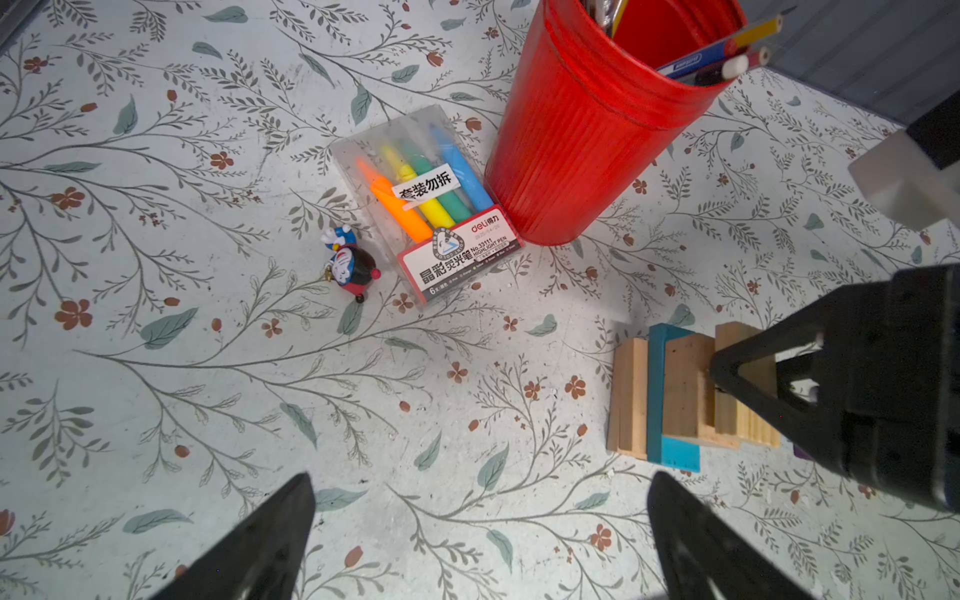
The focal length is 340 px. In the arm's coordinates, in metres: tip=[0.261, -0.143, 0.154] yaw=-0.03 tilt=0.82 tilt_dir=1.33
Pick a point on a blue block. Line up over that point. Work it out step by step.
Blue block: pixel (671, 453)
Going straight down, the gripper lands at: (431, 454)
Gap right in the image ≈ 0.150 m
Gap up in the image ≈ 0.000 m
Image right, in the arm's axes = (cos(yaw), sin(yaw)) = (cos(-0.03), sin(-0.03)) = (1.000, -0.030)
Image up, in the arm's axes = (-sin(yaw), cos(yaw)) = (0.030, 1.000)
Move = gap right × image right + gap up × image up = 0.150 × (1.000, -0.030) + 0.000 × (0.030, 1.000) = (0.150, -0.004) m
Target = tip + move = (0.261, -0.143) + (0.150, -0.004) = (0.411, -0.147) m
Length of the move = √(0.150² + (-0.004)²) = 0.150 m
Lined up before moving (within 0.02 m)? 0.150 ≥ 0.02, so no
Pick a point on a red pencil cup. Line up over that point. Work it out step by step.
Red pencil cup: pixel (595, 115)
Going straight down, the gripper lands at: (431, 454)
Gap right in the image ≈ 0.066 m
Gap up in the image ≈ 0.156 m
Image right, in the arm's axes = (cos(yaw), sin(yaw)) = (cos(-0.03), sin(-0.03)) = (1.000, -0.030)
Image up, in the arm's axes = (-sin(yaw), cos(yaw)) = (0.030, 1.000)
Move = gap right × image right + gap up × image up = 0.066 × (1.000, -0.030) + 0.156 × (0.030, 1.000) = (0.071, 0.154) m
Target = tip + move = (0.261, -0.143) + (0.071, 0.154) = (0.332, 0.011) m
Length of the move = √(0.071² + 0.154²) = 0.170 m
Lined up before moving (within 0.02 m)? 0.170 ≥ 0.02, so no
